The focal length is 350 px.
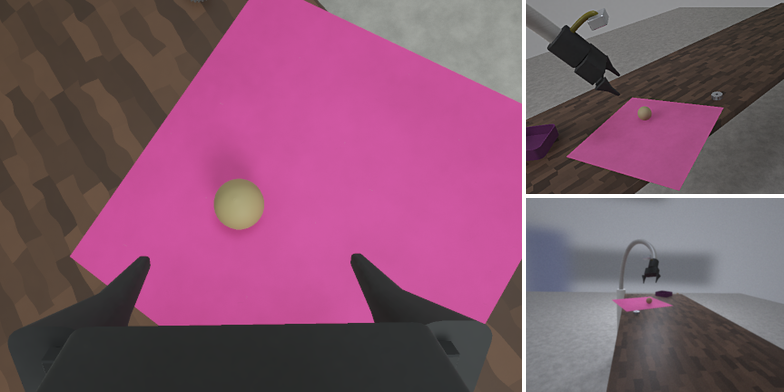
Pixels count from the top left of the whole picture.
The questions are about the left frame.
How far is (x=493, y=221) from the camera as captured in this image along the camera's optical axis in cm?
29.1

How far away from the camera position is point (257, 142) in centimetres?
32.5

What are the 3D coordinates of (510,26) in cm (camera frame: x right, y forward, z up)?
(74.5, 105.8, 50.9)

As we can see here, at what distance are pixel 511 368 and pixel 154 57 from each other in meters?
0.415

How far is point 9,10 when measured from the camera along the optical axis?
385 mm

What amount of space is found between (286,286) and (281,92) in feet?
0.587

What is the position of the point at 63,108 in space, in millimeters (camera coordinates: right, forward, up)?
(-205, 355, 90)

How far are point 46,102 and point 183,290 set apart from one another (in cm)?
24.4

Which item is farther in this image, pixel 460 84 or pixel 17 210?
pixel 17 210

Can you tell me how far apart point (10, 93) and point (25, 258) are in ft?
0.584

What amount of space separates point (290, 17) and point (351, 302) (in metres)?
0.275

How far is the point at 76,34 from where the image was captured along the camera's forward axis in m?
0.370

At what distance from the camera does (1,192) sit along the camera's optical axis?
1.129 feet

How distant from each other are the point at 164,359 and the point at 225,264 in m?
0.224

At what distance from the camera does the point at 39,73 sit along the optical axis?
366 mm

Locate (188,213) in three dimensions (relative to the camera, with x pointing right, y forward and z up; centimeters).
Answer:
(-6.7, 31.9, -1.6)

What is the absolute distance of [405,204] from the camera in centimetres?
30.0

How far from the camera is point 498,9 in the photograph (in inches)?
42.18

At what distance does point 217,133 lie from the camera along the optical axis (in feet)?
1.085
